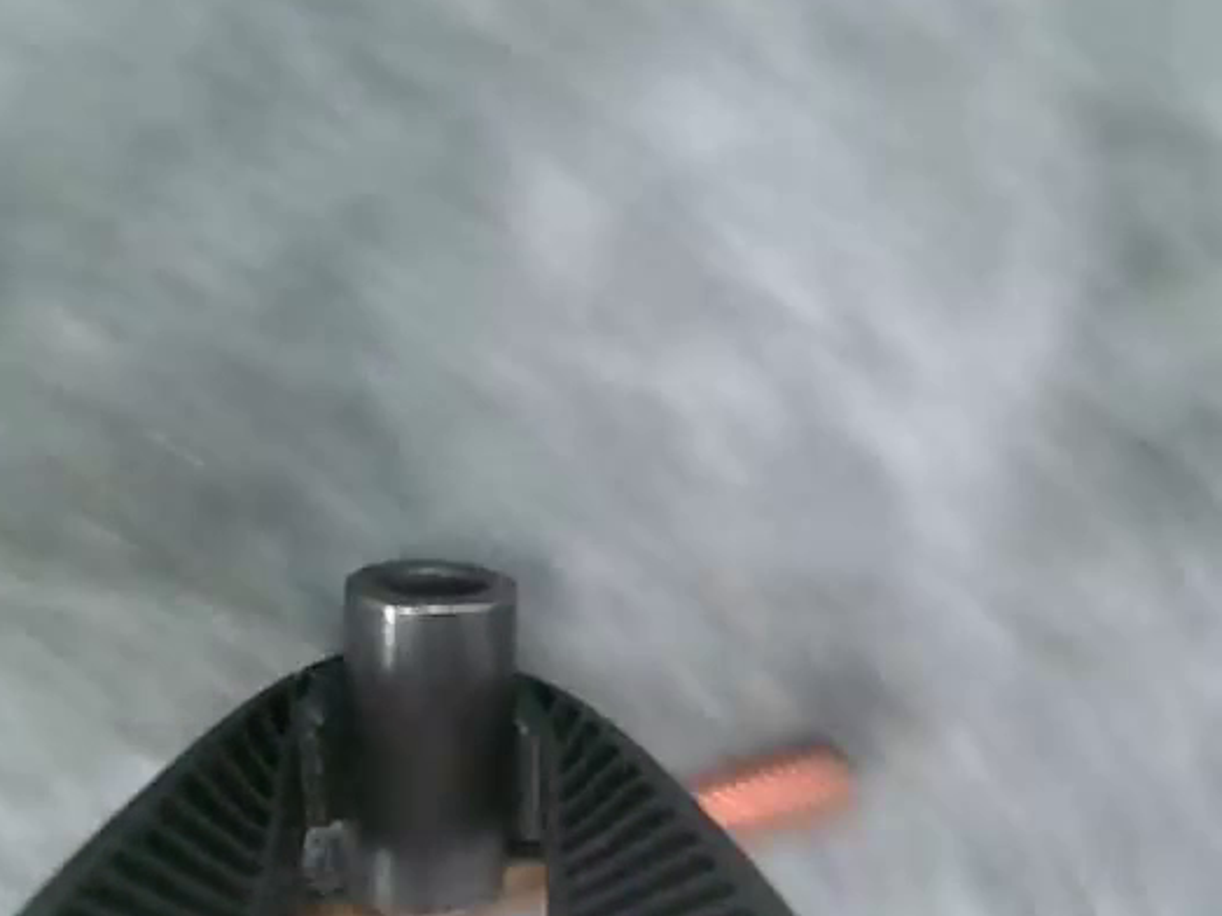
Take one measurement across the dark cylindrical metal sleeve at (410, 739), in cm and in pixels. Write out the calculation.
Physical size ≈ 1.7 cm
Edge pixels: (354, 738), (510, 741)
Apparent size = √((510 − 354)² + (741 − 738)²) = 156 px
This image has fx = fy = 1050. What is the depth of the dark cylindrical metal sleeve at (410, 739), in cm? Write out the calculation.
Depth = focal length × physical size / apparent size = 1050 × 1.7 / 156 = 11.4 cm
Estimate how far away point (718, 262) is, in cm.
10.8
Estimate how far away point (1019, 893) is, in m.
0.13
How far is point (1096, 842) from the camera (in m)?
0.13
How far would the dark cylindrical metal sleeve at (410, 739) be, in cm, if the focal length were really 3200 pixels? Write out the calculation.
Depth = focal length × physical size / apparent size = 3200 × 1.7 / 156 = 34.9 cm
